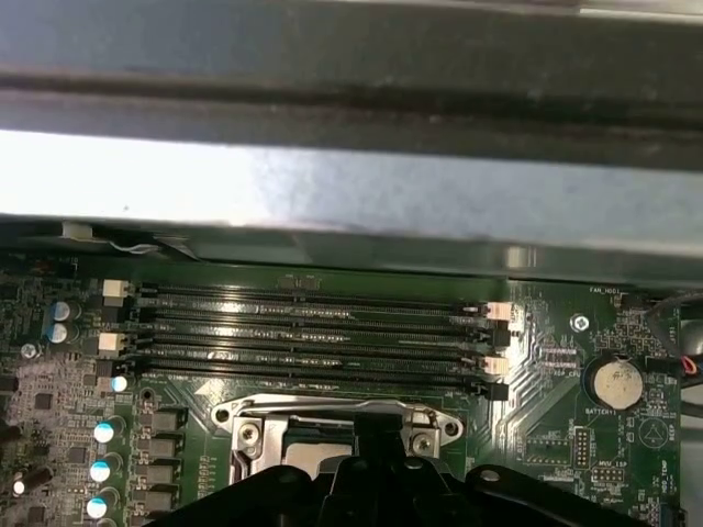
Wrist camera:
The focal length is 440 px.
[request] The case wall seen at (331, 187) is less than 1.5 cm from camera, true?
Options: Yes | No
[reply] No
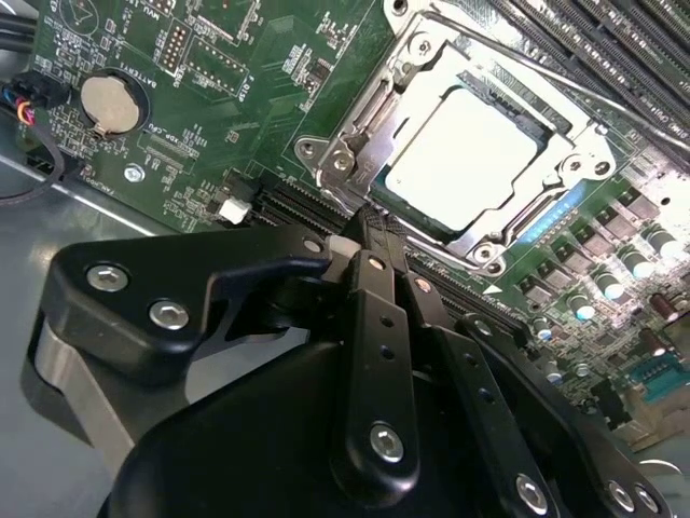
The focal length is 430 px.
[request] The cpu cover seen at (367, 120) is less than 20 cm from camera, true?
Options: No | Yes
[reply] Yes
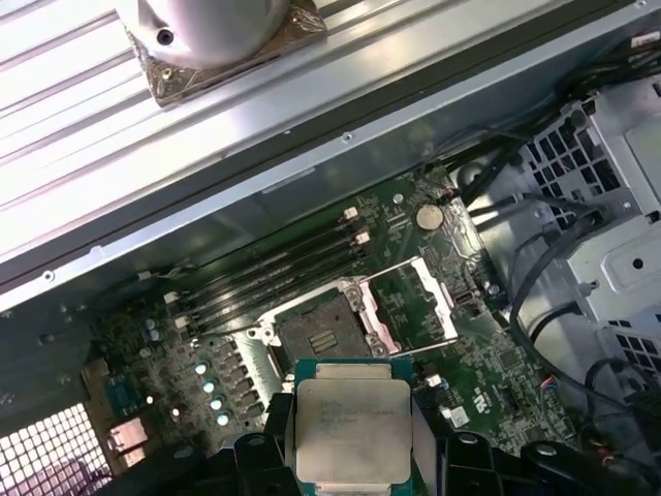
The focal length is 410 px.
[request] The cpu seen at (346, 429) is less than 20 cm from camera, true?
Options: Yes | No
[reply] Yes
